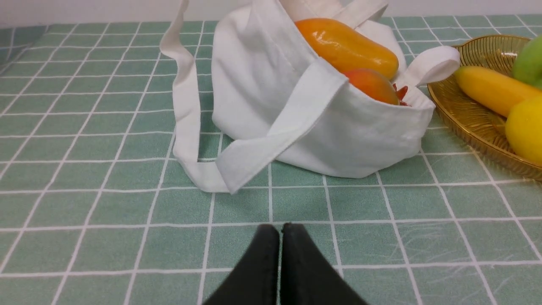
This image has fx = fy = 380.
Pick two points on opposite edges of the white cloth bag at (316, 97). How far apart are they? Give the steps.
Physical size ≈ 22.2 cm
Opposite edges: (172, 97), (426, 97)
Size in the image = 426 - 172 = 254 px
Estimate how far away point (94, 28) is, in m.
0.556
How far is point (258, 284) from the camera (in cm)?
8.1
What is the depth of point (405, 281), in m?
0.256
